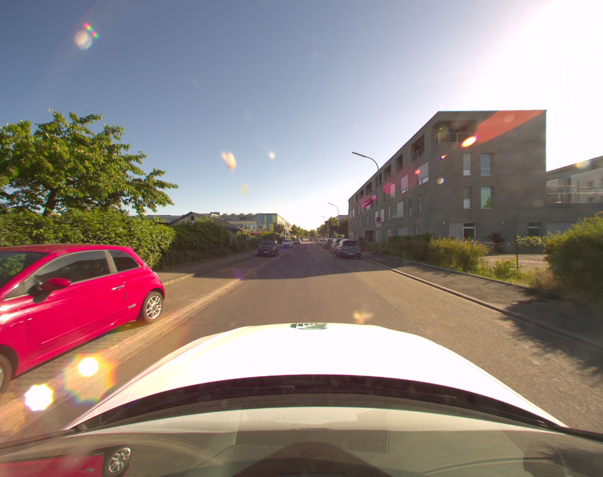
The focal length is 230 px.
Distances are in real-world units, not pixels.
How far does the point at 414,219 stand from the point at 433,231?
510 cm

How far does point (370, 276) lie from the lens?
9215mm

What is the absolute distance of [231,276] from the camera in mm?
9072

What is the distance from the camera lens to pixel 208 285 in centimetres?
748

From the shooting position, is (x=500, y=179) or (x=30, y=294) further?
(x=500, y=179)

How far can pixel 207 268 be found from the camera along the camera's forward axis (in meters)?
10.5

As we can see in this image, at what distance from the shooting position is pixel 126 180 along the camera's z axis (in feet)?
29.0

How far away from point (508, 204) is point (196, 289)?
3138 centimetres

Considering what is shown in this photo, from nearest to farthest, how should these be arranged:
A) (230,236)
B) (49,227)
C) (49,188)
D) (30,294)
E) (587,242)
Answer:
(30,294) < (587,242) < (49,227) < (49,188) < (230,236)

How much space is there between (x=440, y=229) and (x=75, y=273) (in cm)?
2808

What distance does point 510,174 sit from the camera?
966 inches

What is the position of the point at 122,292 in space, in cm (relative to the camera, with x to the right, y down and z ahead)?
(-288, 85, 354)

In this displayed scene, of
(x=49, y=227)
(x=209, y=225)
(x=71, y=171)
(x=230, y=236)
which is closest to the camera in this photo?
(x=49, y=227)

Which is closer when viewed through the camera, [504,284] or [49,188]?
[504,284]

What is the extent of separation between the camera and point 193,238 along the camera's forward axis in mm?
12791

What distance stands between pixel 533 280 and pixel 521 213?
2507 centimetres

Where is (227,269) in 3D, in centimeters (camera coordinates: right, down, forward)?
(-384, 159, 1111)

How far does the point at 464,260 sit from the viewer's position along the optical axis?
10.7m

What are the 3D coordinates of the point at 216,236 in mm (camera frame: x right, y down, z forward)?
(-6200, -42, 15746)

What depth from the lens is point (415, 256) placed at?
1509 cm

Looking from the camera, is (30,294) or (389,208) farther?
(389,208)

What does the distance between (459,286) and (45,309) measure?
9.24 meters

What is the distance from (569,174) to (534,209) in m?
31.9
